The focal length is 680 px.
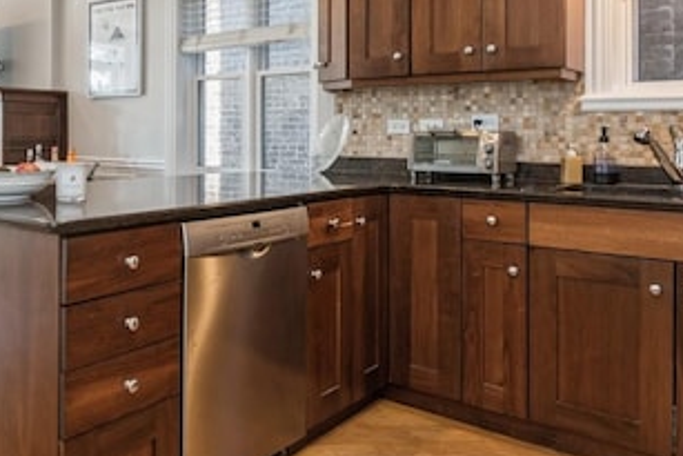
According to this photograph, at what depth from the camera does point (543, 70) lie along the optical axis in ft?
9.37

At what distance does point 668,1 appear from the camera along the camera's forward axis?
2.96 m

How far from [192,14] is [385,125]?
1.66m

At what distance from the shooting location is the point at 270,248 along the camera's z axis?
215 cm

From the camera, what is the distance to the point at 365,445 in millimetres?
2640

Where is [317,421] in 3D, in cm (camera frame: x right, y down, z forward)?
(-11, 68, 255)

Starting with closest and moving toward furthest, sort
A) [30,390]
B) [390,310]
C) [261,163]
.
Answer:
[30,390], [390,310], [261,163]

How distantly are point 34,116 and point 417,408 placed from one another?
3530 mm

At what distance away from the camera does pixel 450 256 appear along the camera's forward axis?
9.20ft

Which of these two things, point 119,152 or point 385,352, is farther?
point 119,152

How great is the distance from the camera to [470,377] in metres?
2.82

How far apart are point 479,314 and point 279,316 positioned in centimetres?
88

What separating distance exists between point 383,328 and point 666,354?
98 cm

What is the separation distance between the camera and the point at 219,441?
2.02 metres

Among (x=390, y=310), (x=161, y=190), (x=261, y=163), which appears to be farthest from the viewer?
(x=261, y=163)

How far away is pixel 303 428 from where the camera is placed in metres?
2.45

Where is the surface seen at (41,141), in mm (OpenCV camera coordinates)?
(-2301, -658, 4865)

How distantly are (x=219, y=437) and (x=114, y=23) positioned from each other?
140 inches

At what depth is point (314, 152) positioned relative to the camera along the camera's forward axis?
3721mm

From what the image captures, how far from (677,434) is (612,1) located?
1651mm

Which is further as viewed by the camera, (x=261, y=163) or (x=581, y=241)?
(x=261, y=163)

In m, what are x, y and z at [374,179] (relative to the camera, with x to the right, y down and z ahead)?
(0.14, -0.25, 3.46)

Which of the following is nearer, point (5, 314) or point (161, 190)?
point (5, 314)
